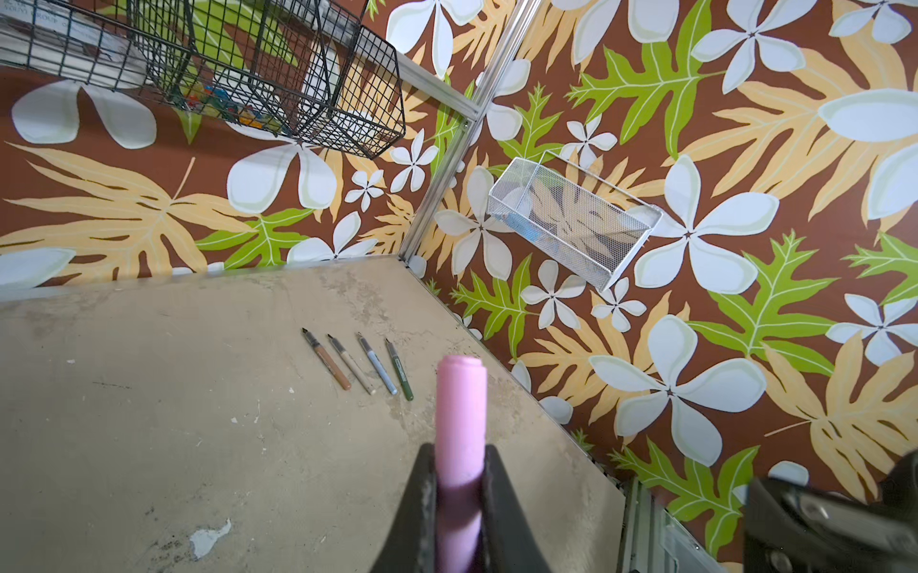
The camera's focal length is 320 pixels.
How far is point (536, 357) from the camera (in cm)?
75.5
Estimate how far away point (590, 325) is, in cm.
67.6
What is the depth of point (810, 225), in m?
0.479
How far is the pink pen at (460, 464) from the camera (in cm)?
7.8
